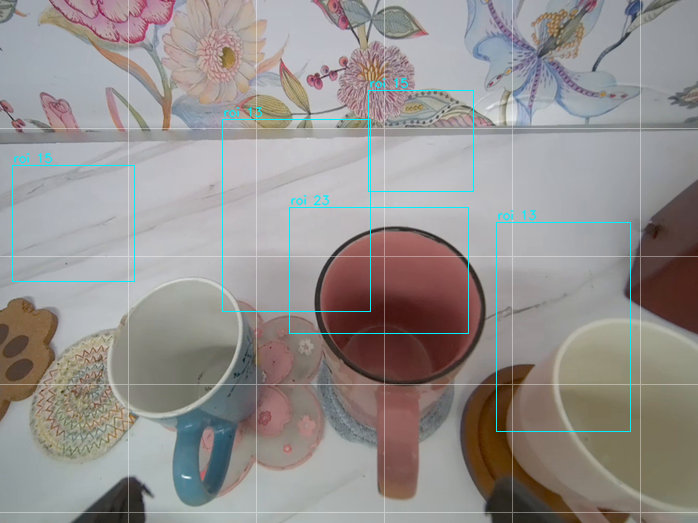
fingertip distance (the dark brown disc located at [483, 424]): 20.8 cm
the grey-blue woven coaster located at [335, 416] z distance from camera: 27.4 cm
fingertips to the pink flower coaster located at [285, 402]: 19.6 cm
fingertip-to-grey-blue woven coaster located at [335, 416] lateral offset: right: 2.0 cm
